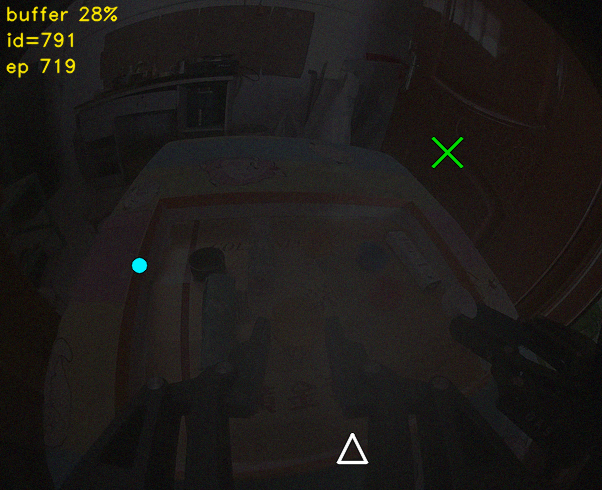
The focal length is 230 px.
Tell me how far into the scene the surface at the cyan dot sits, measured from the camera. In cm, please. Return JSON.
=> {"estimate_cm": 14.6}
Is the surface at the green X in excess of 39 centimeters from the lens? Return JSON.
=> {"estimate": true}
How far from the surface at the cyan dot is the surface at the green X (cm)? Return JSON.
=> {"estimate_cm": 80.7}
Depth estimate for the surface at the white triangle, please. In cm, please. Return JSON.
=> {"estimate_cm": 10.7}
